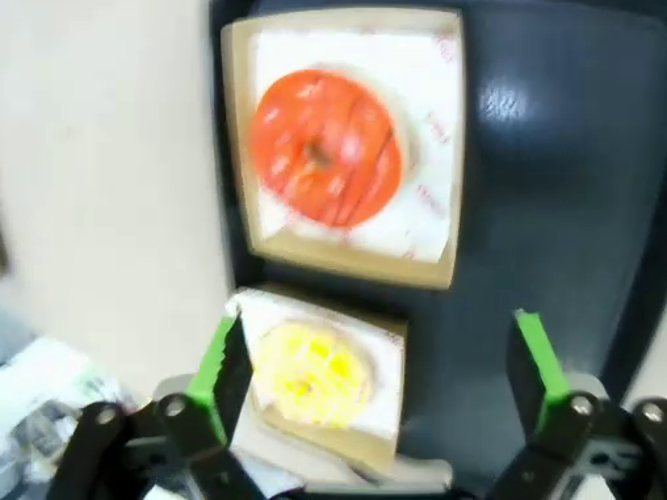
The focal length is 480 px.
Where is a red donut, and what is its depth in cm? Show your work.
Position in the image: (326, 148)
Endpoints: (263, 94), (388, 200)
Apparent size = √((388 − 263)² + (200 − 94)²) = 164 px
Physical size ≈ 9.2 cm
Depth = focal length × physical size / apparent size = 480 × 9.2 / 164 = 26.9 cm
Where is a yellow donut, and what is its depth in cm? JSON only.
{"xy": [305, 372], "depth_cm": 32.5}
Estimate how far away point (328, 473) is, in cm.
42.7
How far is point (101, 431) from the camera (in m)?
0.08
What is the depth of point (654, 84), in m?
0.21
